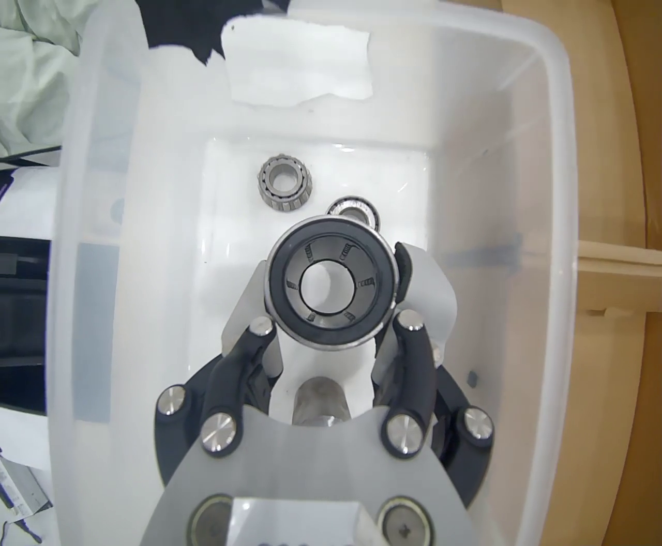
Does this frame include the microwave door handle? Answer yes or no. no
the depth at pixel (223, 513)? about 45 millimeters
